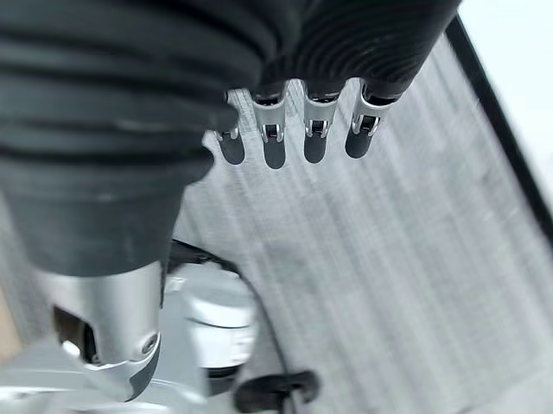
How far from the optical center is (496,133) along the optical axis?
0.63 metres

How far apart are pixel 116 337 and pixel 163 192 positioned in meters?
0.09

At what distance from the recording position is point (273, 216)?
60.8 cm

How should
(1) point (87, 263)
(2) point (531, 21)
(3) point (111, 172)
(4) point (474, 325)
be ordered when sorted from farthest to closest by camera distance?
(4) point (474, 325)
(2) point (531, 21)
(1) point (87, 263)
(3) point (111, 172)

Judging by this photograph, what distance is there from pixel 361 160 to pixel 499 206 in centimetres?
34.6

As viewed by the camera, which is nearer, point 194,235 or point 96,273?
point 96,273

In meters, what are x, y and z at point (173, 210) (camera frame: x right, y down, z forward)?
(-0.031, -0.003, 0.093)

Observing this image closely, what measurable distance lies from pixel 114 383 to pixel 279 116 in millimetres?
169

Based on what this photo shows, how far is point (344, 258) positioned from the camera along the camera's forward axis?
24.12 inches

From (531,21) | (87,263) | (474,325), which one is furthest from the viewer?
(474,325)

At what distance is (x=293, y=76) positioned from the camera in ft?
0.31

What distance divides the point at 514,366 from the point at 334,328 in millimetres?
423

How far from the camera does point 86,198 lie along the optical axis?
7.3 centimetres

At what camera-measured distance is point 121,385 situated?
150mm

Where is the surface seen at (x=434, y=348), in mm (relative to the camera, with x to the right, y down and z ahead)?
(376, 283, 607)

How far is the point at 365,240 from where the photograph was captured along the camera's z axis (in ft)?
2.03

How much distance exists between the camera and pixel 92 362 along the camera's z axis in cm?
12.1

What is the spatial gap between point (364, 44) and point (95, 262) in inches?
4.06

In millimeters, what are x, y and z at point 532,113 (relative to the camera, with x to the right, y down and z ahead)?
(548, -219, 552)

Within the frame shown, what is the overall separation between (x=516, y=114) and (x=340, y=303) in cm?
55.1

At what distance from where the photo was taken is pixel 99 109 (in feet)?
0.20

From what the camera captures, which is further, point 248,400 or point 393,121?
point 393,121
